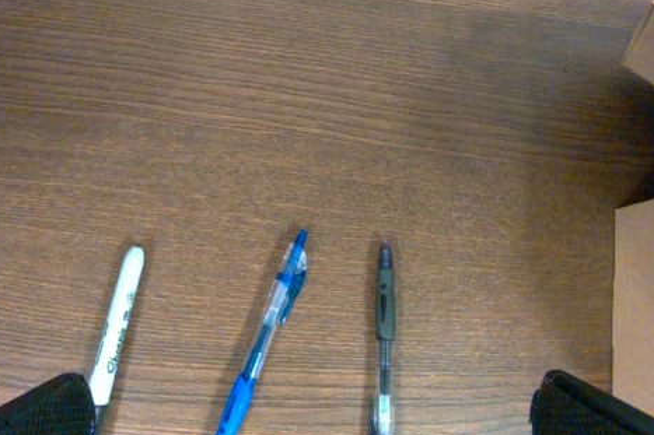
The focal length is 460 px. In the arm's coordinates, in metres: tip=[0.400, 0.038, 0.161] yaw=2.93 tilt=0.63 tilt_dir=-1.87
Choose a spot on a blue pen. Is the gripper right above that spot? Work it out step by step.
Blue pen: pixel (293, 274)
Where the gripper would land: (297, 343)
Offset right in the picture ≈ -0.003 m
Offset up in the picture ≈ 0.039 m
Picture right, in the arm's axes = (cos(yaw), sin(yaw)) = (cos(2.93), sin(2.93)) = (-0.978, 0.210)
Picture up, in the arm's axes = (-sin(yaw), cos(yaw)) = (-0.210, -0.978)
Move = offset right × picture right + offset up × picture up = -0.003 × (-0.978, 0.210) + 0.039 × (-0.210, -0.978) = (-0.005, -0.039) m
Target = tip + move = (0.400, 0.038) + (-0.005, -0.039) = (0.395, -0.001) m
Distance to move = √((-0.005)² + (-0.039)²) = 0.039 m
Lined up (within 0.02 m)? 0.039 ≥ 0.02, so no
